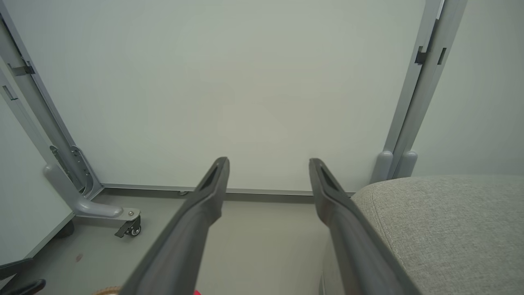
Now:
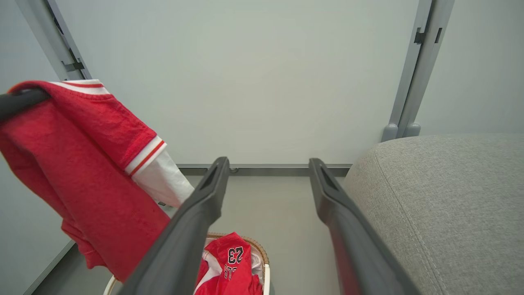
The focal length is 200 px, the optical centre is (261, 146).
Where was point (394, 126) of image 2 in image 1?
[389, 153]
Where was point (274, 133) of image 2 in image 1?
[255, 156]
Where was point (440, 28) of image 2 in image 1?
[444, 48]
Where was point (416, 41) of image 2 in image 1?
[417, 61]
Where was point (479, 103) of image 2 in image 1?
[481, 132]
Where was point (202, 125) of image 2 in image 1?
[172, 143]
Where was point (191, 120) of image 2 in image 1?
[159, 137]
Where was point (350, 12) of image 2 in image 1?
[345, 24]
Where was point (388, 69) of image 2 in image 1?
[385, 91]
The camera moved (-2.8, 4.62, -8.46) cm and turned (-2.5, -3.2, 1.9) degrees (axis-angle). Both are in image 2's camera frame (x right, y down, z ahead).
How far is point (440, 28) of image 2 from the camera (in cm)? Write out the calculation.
Same point in image 1: (444, 48)
Lens distortion: too large to triangulate
Depth by eye ≈ 46.7 cm
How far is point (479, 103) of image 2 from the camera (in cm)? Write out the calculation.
Same point in image 1: (481, 132)
Lens distortion: too large to triangulate
Depth by eye ≈ 54.4 cm
